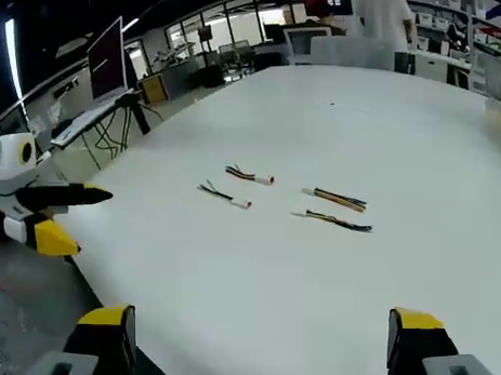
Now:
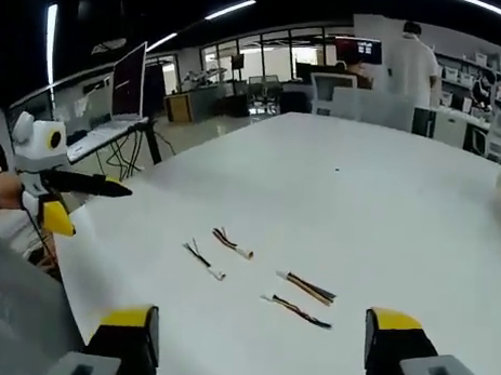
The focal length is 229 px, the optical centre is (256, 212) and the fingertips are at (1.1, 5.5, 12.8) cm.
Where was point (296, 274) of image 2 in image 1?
[322, 189]
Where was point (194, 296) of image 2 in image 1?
[223, 228]
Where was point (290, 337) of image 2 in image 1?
[334, 245]
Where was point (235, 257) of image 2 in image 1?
[256, 186]
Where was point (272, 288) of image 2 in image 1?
[302, 204]
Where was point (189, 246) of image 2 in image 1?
[205, 187]
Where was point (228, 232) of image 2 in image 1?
[242, 167]
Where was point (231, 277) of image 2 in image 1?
[256, 203]
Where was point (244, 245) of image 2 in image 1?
[262, 174]
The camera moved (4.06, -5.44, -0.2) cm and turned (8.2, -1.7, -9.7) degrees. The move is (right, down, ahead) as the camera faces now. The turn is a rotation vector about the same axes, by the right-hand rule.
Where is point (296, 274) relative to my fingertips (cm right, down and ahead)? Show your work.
In image 1: (322, 189)
Lens distortion: too large to triangulate
Depth by eye ≈ 28.6 cm
Right of the camera ≈ 5.1 cm
Down from the camera ≈ 8.1 cm
From the fingertips = (right, down, depth) − fingertips = (5.1, 8.1, 28.6) − (1.1, 5.5, 12.8) = (4.0, 2.6, 15.8) cm
Between the fingers? no
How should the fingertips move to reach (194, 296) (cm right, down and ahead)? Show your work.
In image 1: (223, 228)
Lens distortion: too large to triangulate
Depth by eye ≈ 26.8 cm
Right of the camera ≈ -7.9 cm
Down from the camera ≈ 10.7 cm
From the fingertips = (right, down, depth) − fingertips = (-7.9, 10.7, 26.8) − (1.1, 5.5, 12.8) = (-9.0, 5.2, 14.0) cm
Between the fingers? no
